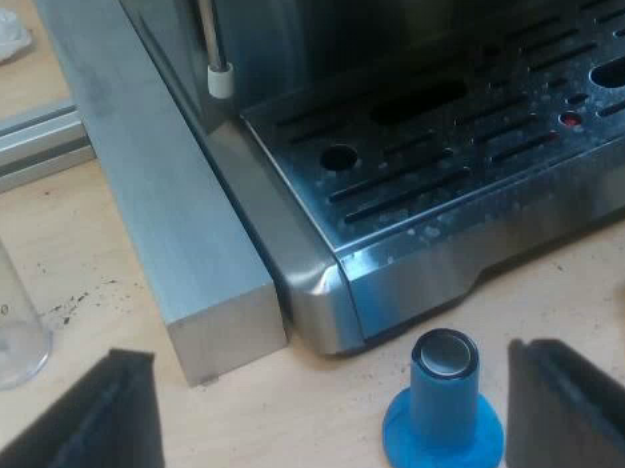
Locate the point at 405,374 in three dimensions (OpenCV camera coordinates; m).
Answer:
(0.044, 0.066, 0.382)

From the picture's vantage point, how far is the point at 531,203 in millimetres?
376

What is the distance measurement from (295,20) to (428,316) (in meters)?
0.16

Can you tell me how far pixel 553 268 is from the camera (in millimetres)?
413

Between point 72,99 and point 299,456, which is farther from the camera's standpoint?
point 72,99

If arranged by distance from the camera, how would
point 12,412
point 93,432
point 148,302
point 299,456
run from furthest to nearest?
1. point 148,302
2. point 12,412
3. point 299,456
4. point 93,432

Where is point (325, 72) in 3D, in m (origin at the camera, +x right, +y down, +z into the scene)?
(0.007, -0.088, 0.441)

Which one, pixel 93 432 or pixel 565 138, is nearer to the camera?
pixel 93 432

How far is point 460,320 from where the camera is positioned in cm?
39.9

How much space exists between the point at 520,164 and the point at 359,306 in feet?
0.34

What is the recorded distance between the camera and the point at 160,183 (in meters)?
0.41

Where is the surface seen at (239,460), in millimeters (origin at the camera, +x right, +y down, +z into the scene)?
(-33, 101, 362)

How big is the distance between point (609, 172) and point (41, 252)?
306 mm

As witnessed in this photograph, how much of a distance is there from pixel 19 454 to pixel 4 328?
12.09 inches

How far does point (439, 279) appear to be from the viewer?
1.234 ft

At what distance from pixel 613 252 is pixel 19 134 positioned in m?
0.34

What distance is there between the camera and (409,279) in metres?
0.37

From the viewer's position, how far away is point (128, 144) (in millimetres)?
437

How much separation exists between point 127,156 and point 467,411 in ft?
0.73

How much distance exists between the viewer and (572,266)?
1.354 ft

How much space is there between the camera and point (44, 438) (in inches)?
3.57

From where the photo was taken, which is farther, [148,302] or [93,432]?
[148,302]

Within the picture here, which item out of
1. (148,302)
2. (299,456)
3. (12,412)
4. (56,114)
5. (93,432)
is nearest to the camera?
(93,432)
